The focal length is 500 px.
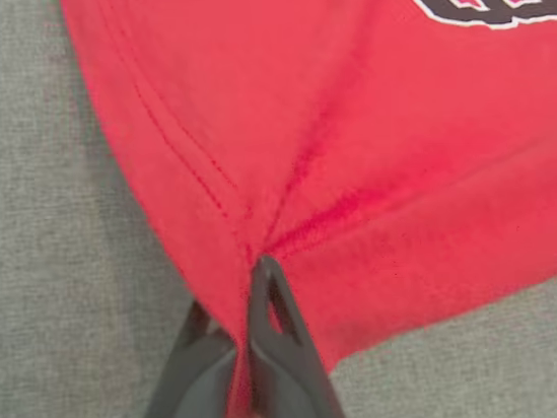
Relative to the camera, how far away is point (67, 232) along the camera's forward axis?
0.136 meters

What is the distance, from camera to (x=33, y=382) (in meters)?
0.120

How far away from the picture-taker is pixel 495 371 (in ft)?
0.535

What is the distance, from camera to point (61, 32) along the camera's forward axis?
15.8cm

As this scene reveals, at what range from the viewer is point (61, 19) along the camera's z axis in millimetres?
160

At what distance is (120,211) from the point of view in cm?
14.2

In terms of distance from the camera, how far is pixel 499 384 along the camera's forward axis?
16.2 centimetres

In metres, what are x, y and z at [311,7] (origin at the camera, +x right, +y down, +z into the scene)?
(0.012, -0.071, 0.183)

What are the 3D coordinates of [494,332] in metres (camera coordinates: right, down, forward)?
(0.071, 0.041, 0.168)

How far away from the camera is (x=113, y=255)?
0.450ft

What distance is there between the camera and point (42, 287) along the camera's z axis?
0.128 m

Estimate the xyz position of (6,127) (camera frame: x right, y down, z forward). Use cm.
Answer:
(-8.0, -2.4, 14.1)
